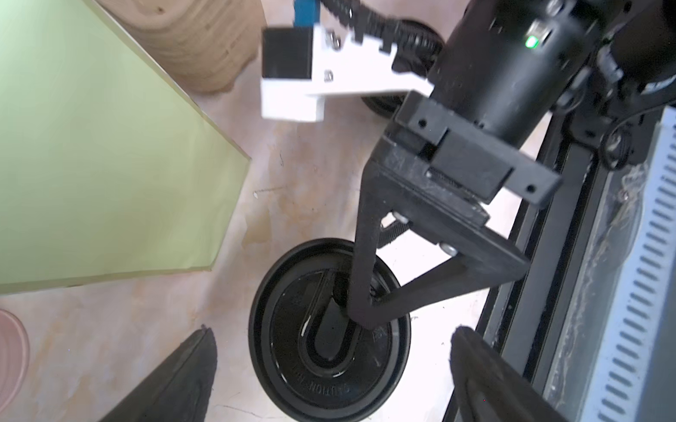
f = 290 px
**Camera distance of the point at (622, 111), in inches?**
11.1 inches

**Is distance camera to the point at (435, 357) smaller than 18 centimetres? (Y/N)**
N

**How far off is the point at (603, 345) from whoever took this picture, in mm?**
264 millimetres

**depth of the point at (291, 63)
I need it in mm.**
140 millimetres

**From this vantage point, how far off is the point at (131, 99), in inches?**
5.0 inches

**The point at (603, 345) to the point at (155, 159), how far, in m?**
0.369 metres

